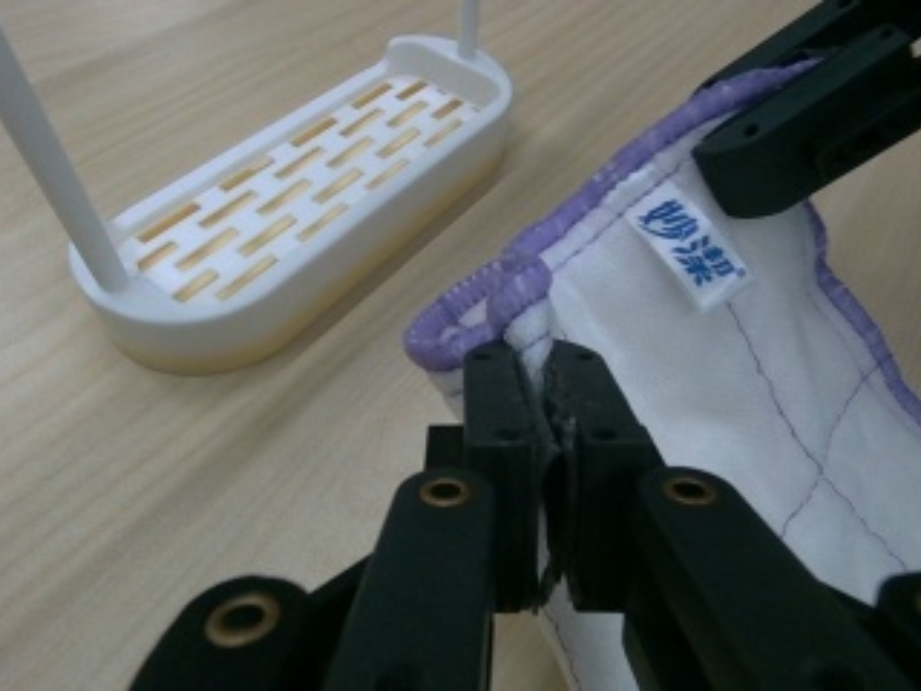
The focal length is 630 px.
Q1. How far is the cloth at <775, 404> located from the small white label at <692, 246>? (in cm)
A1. Around 3.9 centimetres.

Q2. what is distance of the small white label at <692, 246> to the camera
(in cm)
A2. Approximately 10.8 centimetres.

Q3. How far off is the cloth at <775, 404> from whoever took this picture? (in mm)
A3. I'd estimate 122 millimetres.

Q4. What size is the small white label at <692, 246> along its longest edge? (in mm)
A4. Approximately 23 millimetres.

